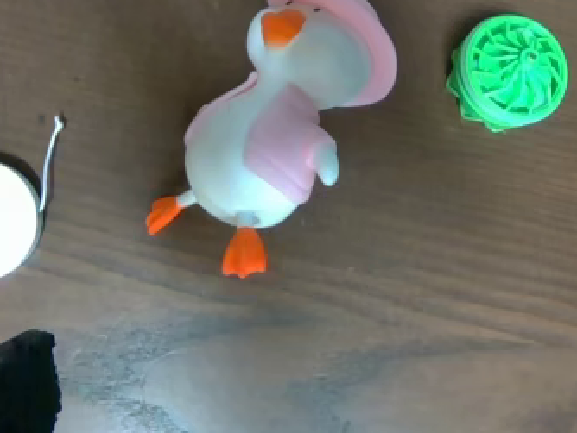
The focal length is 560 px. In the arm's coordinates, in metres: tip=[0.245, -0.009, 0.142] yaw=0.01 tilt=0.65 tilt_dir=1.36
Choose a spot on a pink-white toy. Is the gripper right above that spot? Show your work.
Pink-white toy: at (261, 149)
Spot straight below the gripper: (257, 301)
Error right in the image ≈ -0.002 m
Error up in the image ≈ 0.058 m
Image right, in the arm's axes = (cos(yaw), sin(yaw)) = (cos(0.01), sin(0.01)) = (1.000, 0.010)
Image up, in the arm's axes = (-sin(yaw), cos(yaw)) = (-0.010, 1.000)
Move = error right * image right + error up * image up = -0.002 * (1.000, 0.010) + 0.058 * (-0.010, 1.000) = (-0.003, 0.058) m
Goal = tip + move = (0.245, -0.009) + (-0.003, 0.058) = (0.242, 0.049) m
Length of the move = sqrt((-0.003)^2 + 0.058^2) = 0.058 m
Lined up (within 0.02 m)? 0.058 >= 0.02, so no
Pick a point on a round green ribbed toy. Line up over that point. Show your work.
Round green ribbed toy: at (507, 83)
Spot straight below the gripper: (257, 301)
Error right in the image ≈ 0.108 m
Error up in the image ≈ 0.097 m
Image right, in the arm's axes = (cos(yaw), sin(yaw)) = (cos(0.01), sin(0.01)) = (1.000, 0.010)
Image up, in the arm's axes = (-sin(yaw), cos(yaw)) = (-0.010, 1.000)
Move = error right * image right + error up * image up = 0.108 * (1.000, 0.010) + 0.097 * (-0.010, 1.000) = (0.107, 0.098) m
Goal = tip + move = (0.245, -0.009) + (0.107, 0.098) = (0.352, 0.089) m
Length of the move = sqrt(0.107^2 + 0.098^2) = 0.145 m
Lined up to begin with (within 0.02 m)? 0.145 >= 0.02, so no
